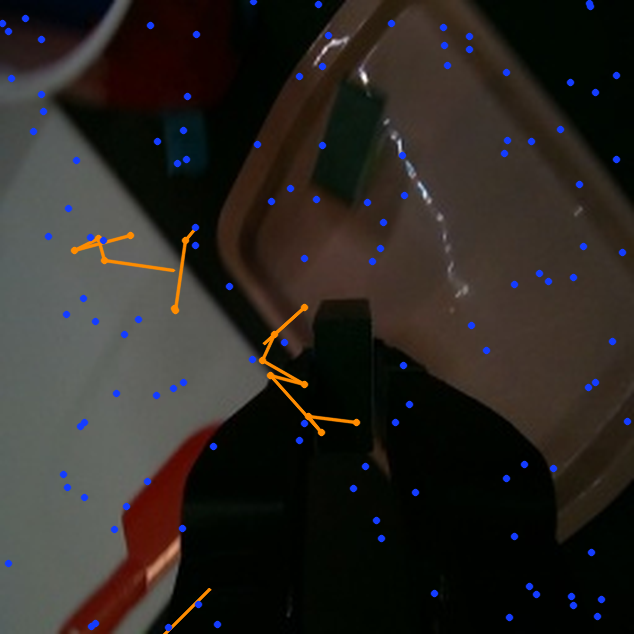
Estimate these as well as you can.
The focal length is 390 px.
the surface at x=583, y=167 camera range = 18.7 centimeters
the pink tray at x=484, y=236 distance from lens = 20.1 centimeters
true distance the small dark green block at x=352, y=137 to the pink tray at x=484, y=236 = 7.8 centimeters
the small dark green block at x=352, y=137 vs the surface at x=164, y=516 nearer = the small dark green block at x=352, y=137
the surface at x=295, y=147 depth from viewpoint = 21.4 centimeters
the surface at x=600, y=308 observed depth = 19.3 centimeters
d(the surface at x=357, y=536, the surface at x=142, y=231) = 18.9 centimeters
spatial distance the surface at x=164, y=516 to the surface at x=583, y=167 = 28.0 centimeters
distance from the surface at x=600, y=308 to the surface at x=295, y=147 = 17.0 centimeters
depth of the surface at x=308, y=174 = 21.5 centimeters
